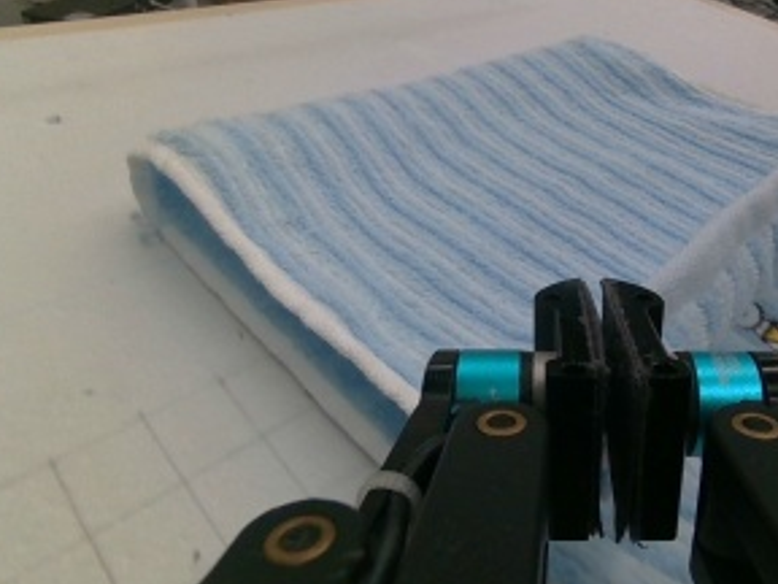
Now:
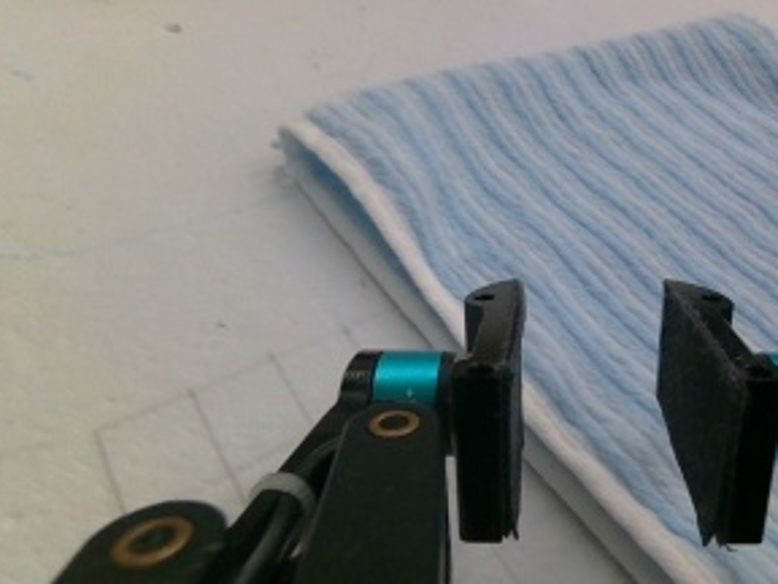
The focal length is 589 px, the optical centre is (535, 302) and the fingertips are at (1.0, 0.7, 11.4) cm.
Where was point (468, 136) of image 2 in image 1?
[336, 165]
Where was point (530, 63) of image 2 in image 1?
[390, 94]
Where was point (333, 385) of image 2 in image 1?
[205, 435]
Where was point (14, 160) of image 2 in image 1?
out of view
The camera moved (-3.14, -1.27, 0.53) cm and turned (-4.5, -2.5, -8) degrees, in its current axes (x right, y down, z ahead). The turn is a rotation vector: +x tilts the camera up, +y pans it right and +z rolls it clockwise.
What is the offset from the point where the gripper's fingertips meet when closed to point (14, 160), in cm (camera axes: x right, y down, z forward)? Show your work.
Match in image 1: out of view, so can't triangulate
Depth ~ 17.4 cm
Right of the camera ~ -15.6 cm
Down from the camera ~ -4.2 cm
From the fingertips = (right, down, depth) - fingertips = (-15.6, -4.2, 17.4) - (1.0, 0.7, 11.4) = (-16.6, -4.9, 6.0) cm
Between the fingers? no
